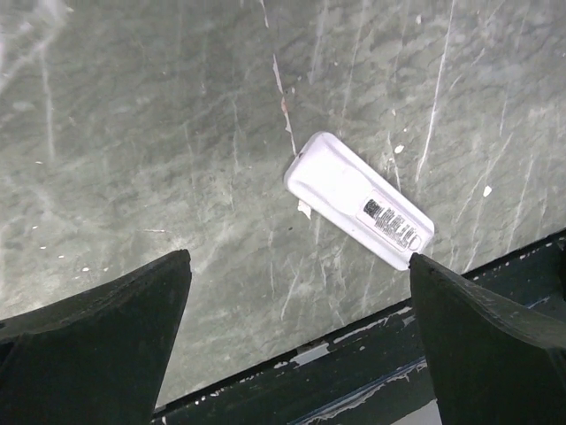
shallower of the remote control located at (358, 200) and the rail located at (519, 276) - the remote control
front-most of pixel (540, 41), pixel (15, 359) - pixel (15, 359)
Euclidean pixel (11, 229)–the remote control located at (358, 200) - 8 inches
